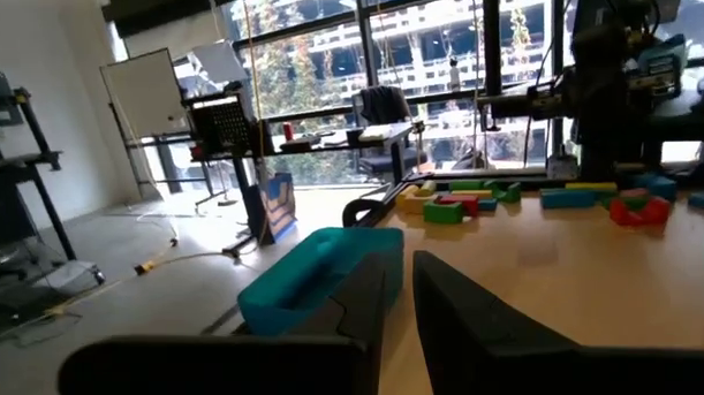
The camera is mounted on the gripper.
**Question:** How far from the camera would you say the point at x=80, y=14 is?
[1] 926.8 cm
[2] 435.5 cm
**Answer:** 2

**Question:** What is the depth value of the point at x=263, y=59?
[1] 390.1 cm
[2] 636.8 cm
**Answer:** 1

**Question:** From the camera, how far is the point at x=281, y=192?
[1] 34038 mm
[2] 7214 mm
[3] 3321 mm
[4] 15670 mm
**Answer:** 3

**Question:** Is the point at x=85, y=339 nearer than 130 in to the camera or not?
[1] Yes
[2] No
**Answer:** 1

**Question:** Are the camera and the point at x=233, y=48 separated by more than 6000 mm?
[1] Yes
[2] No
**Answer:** 2

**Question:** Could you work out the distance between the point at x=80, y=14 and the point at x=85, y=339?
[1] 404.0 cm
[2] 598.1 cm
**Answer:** 1

